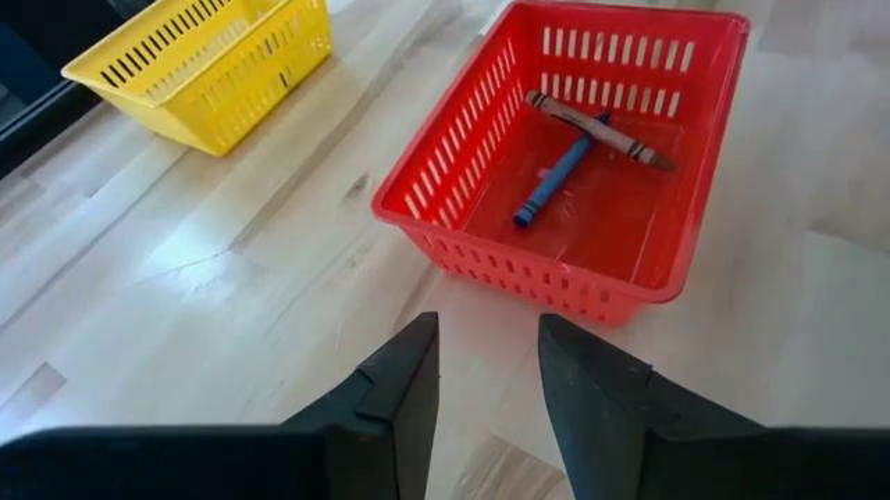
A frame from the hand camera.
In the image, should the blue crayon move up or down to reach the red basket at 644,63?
up
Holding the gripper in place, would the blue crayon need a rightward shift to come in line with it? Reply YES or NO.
NO
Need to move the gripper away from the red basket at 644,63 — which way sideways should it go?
left
